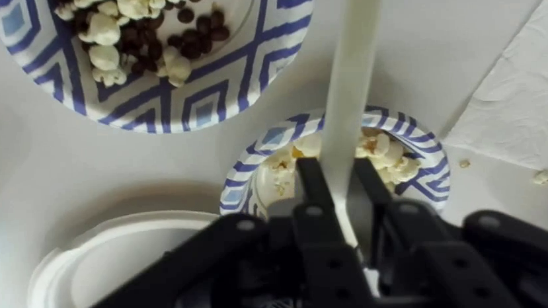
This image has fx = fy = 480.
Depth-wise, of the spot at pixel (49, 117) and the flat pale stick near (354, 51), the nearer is the flat pale stick near (354, 51).
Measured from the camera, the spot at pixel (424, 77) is 0.31 metres away.
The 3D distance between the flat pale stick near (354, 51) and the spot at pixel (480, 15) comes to 0.17 metres.
